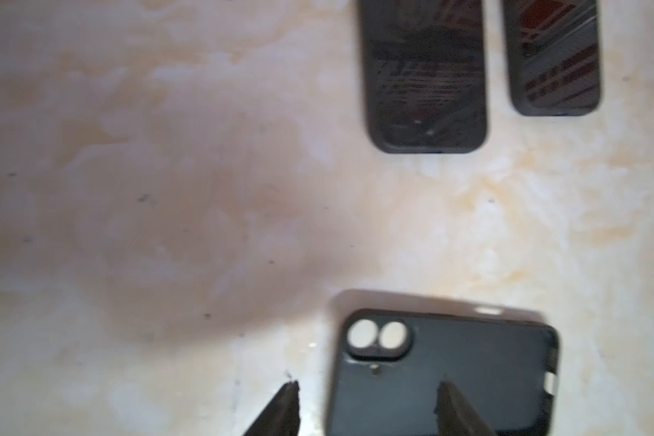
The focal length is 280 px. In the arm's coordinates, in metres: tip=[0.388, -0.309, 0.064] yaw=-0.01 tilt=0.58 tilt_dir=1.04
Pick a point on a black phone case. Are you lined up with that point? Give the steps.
Black phone case: at (494, 356)
Spot straight below the gripper: (332, 350)
Offset right in the image ≈ 0.102 m
Offset up in the image ≈ -0.014 m
Image right, in the arm's axes = (cos(yaw), sin(yaw)) = (cos(-0.01), sin(-0.01)) = (1.000, -0.010)
Image up, in the arm's axes = (-sin(yaw), cos(yaw)) = (0.010, 1.000)
Move = offset right * image right + offset up * image up = 0.102 * (1.000, -0.010) + (-0.014) * (0.010, 1.000) = (0.102, -0.015) m
Target = tip + move = (0.388, -0.309) + (0.102, -0.015) = (0.490, -0.324) m
Distance to move = sqrt(0.102^2 + (-0.015)^2) = 0.103 m
Lined up (within 0.02 m)? 0.103 >= 0.02, so no
